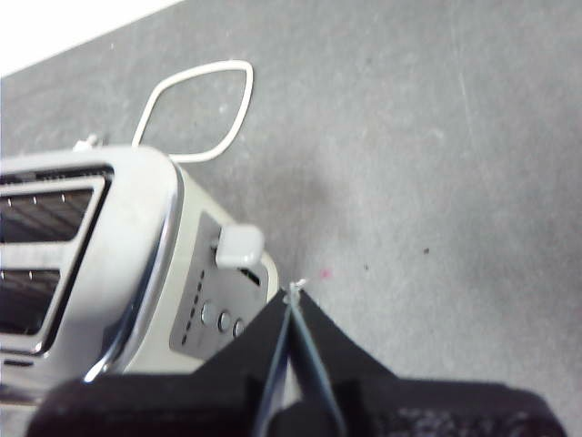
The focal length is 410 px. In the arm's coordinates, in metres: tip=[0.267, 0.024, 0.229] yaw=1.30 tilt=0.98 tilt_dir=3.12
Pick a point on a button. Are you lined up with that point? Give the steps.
Button: at (225, 319)
Where the gripper would land if lowered straight down: (393, 401)
Gap right in the image: about -0.088 m
Gap up in the image: about 0.036 m
Image right, in the arm's axes = (cos(yaw), sin(yaw)) = (cos(1.30), sin(1.30)) = (0.267, 0.964)
Image up, in the arm's axes = (-sin(yaw), cos(yaw)) = (-0.964, 0.267)
Move = gap right * image right + gap up * image up = -0.088 * (0.267, 0.964) + 0.036 * (-0.964, 0.267) = (-0.058, -0.075) m
Goal = tip + move = (0.267, 0.024) + (-0.058, -0.075) = (0.209, -0.051) m
Distance to move = sqrt((-0.058)^2 + (-0.075)^2) = 0.095 m
Lined up (within 0.02 m)? 0.095 >= 0.02, so no
